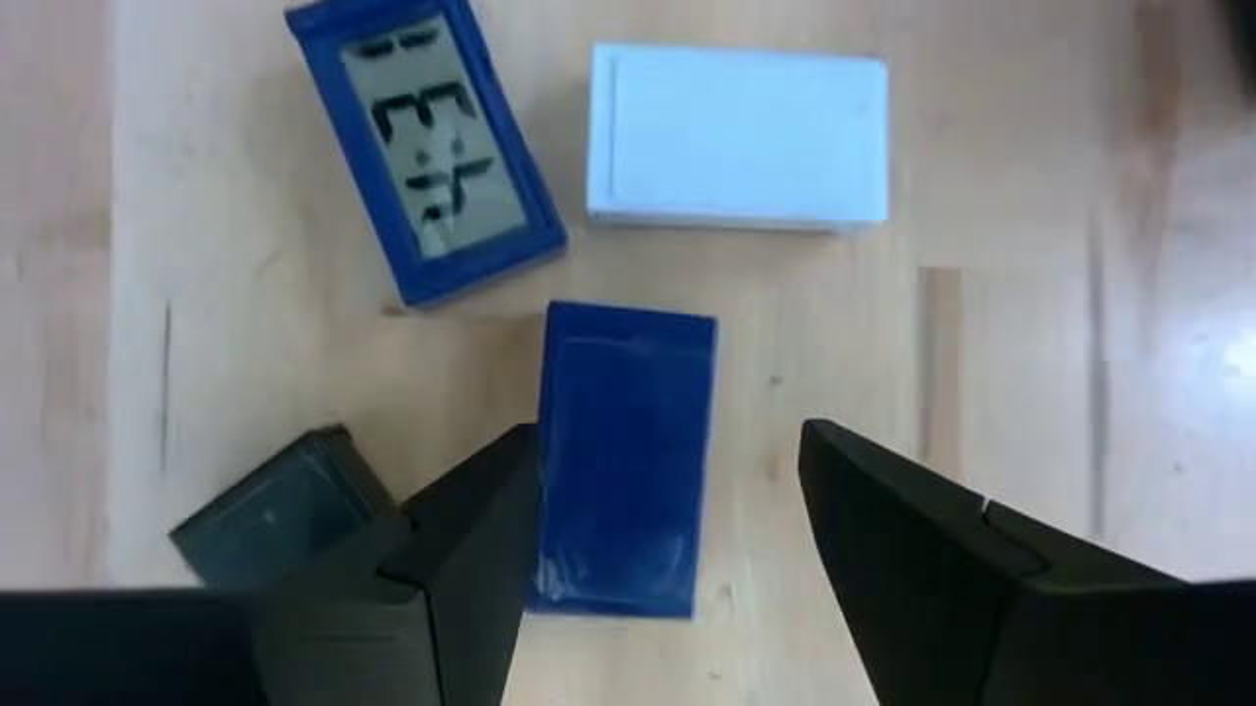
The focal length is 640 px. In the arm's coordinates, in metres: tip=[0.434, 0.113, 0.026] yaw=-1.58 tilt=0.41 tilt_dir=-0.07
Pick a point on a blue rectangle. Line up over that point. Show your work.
Blue rectangle: at (630, 355)
Going straight down, the gripper lands at: (676, 450)
Error right in the image ≈ -0.009 m
Error up in the image ≈ 0.019 m
Image right, in the arm's axes = (cos(yaw), sin(yaw)) = (cos(-1.58), sin(-1.58)) = (-0.009, -1.000)
Image up, in the arm's axes = (-sin(yaw), cos(yaw)) = (1.000, -0.009)
Move = error right × image right + error up × image up = -0.009 × (-0.009, -1.000) + 0.019 × (1.000, -0.009) = (0.019, 0.009) m
New position = tip + move = (0.434, 0.113) + (0.019, 0.009) = (0.453, 0.122) m
Distance to move = √(0.019² + 0.009²) = 0.021 m
Already lined up (within 0.02 m)? 0.021 ≥ 0.02, so no
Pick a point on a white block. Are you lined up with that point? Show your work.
White block: at (738, 136)
Going straight down, the gripper lands at: (676, 450)
Error right in the image ≈ 0.013 m
Error up in the image ≈ 0.063 m
Image right, in the arm's axes = (cos(yaw), sin(yaw)) = (cos(-1.58), sin(-1.58)) = (-0.009, -1.000)
Image up, in the arm's axes = (-sin(yaw), cos(yaw)) = (1.000, -0.009)
Move = error right × image right + error up × image up = 0.013 × (-0.009, -1.000) + 0.063 × (1.000, -0.009) = (0.063, -0.014) m
New position = tip + move = (0.434, 0.113) + (0.063, -0.014) = (0.497, 0.099) m
Distance to move = √(0.063² + (-0.014)²) = 0.065 m
Lined up (within 0.02 m)? 0.065 ≥ 0.02, so no
